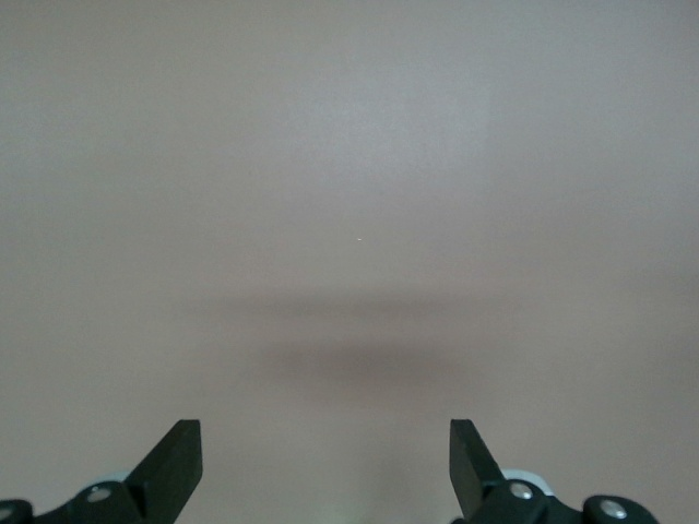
**In this picture, how far from the camera is the surface at (8,243)? Reply in plain English.**
It's about 0.602 m away.

**Estimate how far from the lens the surface at (107,121) is. Reply in plain English.**
The surface at (107,121) sits about 0.570 m away.

**I want to know how far the surface at (537,224) is from the camera. Reply in plain English.**
0.576 m from the camera.

**Determine whether the surface at (538,95) is located at a distance greater than 0.3 m from the camera.**
Yes

